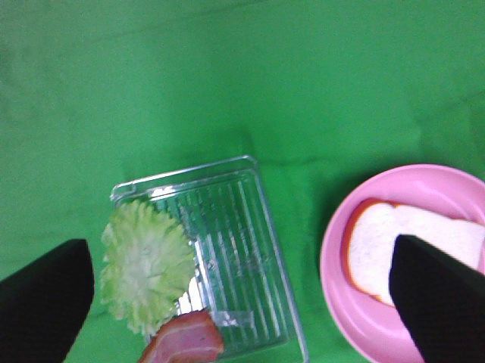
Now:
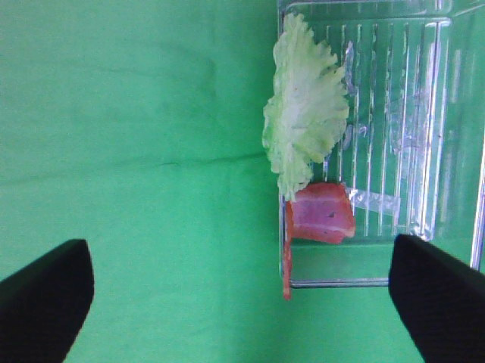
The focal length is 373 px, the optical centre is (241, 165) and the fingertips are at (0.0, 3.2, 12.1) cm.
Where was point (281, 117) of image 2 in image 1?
[123, 276]
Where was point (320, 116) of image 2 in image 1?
[173, 262]
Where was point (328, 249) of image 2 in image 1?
out of view
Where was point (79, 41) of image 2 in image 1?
out of view
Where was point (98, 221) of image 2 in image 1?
out of view
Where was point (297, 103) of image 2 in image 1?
[148, 258]
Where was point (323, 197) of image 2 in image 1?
[194, 323]
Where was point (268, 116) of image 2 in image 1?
[104, 281]
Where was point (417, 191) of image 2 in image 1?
[262, 303]
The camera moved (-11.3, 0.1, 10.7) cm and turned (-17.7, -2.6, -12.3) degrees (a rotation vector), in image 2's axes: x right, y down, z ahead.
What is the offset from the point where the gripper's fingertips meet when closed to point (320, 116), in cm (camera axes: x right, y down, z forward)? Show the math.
Same point in image 1: (173, 262)
Lens distortion: small
With the camera's turn undone = (173, 262) rotated by (17.7, 2.6, 12.3) degrees = (186, 131)
Shift in x = 186 − 320 = -134 px
Pixels from centre = 186 − 241 = -55 px
Depth = (focal length × move right − pixels from centre × move ahead) ÷ shift = (373 × (-11.3) − (-55) × 10.7) ÷ (-134) = (-4214.9 − (-588.5)) ÷ (-134) = -3626.4 ÷ (-134) = 27.1 cm
Right of the camera = (x − centre x) × depth ÷ focal length = (320 − 241) × 27.1 ÷ 373 = 5.7 cm
Down from the camera = (y − centre y) × depth ÷ focal length = (116 − 165) × 27.1 ÷ 373 = -3.6 cm
Offset = (right, down, depth) − fingertips = (5.7, -3.6, 27.1) − (0.0, 3.2, 12.1) = (5.7, -6.8, 15.0) cm
Between the fingers? no
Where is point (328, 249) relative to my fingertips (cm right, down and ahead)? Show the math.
Same point in image 1: out of view, so can't triangulate
Depth by eye ≈ 30.4 cm
Right of the camera = (x − centre x) × depth ÷ focal length = (328 − 241) × 30.4 ÷ 373 = 7.1 cm
Down from the camera = (y − centre y) × depth ÷ focal length = (249 − 165) × 30.4 ÷ 373 = 6.8 cm
Offset = (right, down, depth) − fingertips = (7.1, 6.8, 30.4) − (0.0, 3.2, 12.1) = (7.1, 3.6, 18.3) cm
Between the fingers? no
